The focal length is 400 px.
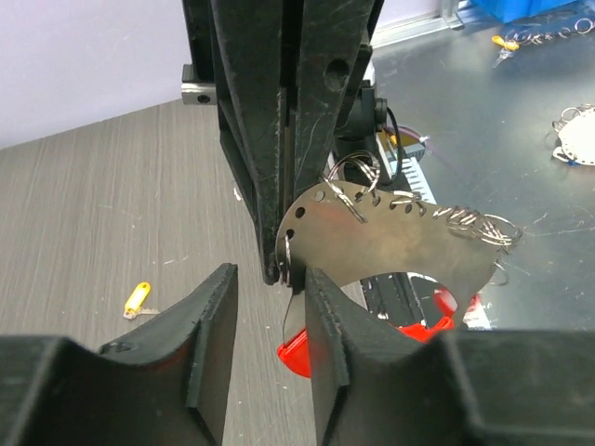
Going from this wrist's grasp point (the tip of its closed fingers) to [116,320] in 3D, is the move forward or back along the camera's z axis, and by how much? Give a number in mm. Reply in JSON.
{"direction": "forward", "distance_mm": 408}

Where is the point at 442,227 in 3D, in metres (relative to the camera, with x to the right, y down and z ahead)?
(0.062, 0.002, 0.177)

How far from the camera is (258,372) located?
0.48m

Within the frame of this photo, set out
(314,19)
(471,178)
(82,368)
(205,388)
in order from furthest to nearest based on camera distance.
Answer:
(471,178)
(314,19)
(205,388)
(82,368)

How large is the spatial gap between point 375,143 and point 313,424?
38.7 cm

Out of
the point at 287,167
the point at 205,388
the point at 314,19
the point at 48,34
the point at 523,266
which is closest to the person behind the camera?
the point at 205,388

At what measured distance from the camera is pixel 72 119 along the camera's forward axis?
32.58 inches

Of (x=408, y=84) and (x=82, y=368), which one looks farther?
(x=408, y=84)

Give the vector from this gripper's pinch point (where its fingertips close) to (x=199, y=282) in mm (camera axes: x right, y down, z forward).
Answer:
(-130, 66, 418)

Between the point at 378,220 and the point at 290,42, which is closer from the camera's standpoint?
the point at 290,42

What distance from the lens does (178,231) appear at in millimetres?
622

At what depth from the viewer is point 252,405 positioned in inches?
18.28

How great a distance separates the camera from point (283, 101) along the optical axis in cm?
13.5

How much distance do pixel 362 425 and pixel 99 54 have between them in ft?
2.76

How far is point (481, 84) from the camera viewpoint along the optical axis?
2.212ft

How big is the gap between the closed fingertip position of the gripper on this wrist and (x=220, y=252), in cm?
45.2

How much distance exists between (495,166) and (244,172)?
0.51 meters

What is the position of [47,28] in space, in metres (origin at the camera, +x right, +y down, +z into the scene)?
(-0.437, -0.341, 0.674)

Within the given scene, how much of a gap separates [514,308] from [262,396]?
0.31 meters

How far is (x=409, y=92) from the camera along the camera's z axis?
69.3 cm

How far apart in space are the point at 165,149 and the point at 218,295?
2.228 ft

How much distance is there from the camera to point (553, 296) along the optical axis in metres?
0.47

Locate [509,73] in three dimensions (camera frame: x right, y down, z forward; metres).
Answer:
(0.346, -0.244, 0.673)

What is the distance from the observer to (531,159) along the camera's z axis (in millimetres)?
577

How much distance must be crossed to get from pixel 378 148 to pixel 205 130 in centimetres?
32.2

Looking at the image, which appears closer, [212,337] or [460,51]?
[212,337]

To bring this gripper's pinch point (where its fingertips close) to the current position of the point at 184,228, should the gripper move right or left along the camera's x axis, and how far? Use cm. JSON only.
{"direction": "left", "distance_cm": 16.8}
